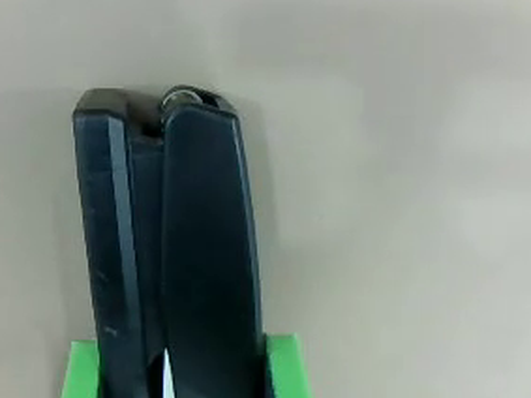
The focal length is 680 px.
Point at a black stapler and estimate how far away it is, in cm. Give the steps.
Position in the image: (173, 288)
Opposite edges: (97, 331), (259, 312)
Apparent span = √((259 − 97)² + (331 − 312)²) = 163 px
True span ≈ 3.2 cm
Depth = focal length × true span ÷ apparent span = 680 × 3.2 ÷ 163 = 13.3 cm
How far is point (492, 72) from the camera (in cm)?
15.0
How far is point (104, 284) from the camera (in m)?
0.129
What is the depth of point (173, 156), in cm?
12.5
